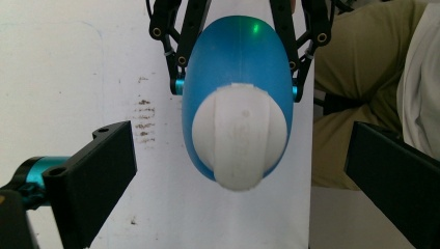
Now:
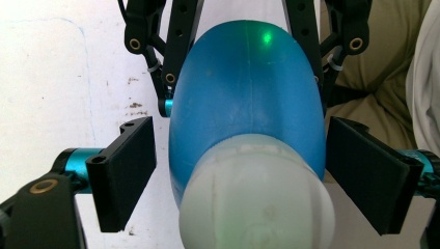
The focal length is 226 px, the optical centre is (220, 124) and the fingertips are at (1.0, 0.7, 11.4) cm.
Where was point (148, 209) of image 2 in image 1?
[150, 199]
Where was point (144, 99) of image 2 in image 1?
[152, 96]
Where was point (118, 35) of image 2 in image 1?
[132, 39]
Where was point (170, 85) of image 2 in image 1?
[181, 66]
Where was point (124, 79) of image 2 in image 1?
[135, 78]
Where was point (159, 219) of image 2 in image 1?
[159, 210]
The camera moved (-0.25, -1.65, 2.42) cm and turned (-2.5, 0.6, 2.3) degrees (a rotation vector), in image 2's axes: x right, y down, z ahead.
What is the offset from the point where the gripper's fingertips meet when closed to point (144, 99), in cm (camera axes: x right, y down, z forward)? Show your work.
In image 1: (152, 96)
Lens distortion: small
Without the rotation = (152, 96) rotated by (2.5, -0.6, -2.3) degrees = (148, 89)
Disparity in y = 89 - 99 = -10 px
Pixels from centre = 89 - 124 = -35 px
Depth = (focal length * move down - pixels from centre * move ahead) / disparity = (226 * (-1.65) - (-35) * 2.42) / (-10) = (-372.9 - (-84.7)) / (-10) = -288.2 / (-10) = 28.8 cm
Right of the camera = (x - centre x) * depth / focal length = (144 - 220) * 28.8 / 226 = -9.7 cm
Down from the camera = (y - centre y) * depth / focal length = (99 - 124) * 28.8 / 226 = -3.2 cm
From the fingertips = (right, down, depth) - fingertips = (-9.7, -3.2, 28.8) - (1.0, 0.7, 11.4) = (-10.7, -3.9, 17.4) cm
Would closing now pinch that exact spot? no
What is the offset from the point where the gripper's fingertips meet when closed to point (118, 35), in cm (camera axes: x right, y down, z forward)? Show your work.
In image 1: (132, 39)
Lens distortion: small
Without the rotation = (132, 39) rotated by (2.5, -0.6, -2.3) degrees = (124, 31)
Disparity in x = 124 - 118 = 6 px, too small to triangulate
Depth by eye: about 29.0 cm
Right of the camera = (x - centre x) * depth / focal length = (118 - 220) * 29.0 / 226 = -13.1 cm
Down from the camera = (y - centre y) * depth / focal length = (35 - 124) * 29.0 / 226 = -11.4 cm
From the fingertips = (right, down, depth) - fingertips = (-13.1, -11.4, 29.0) - (1.0, 0.7, 11.4) = (-14.1, -12.1, 17.6) cm
Would closing now pinch that exact spot? no
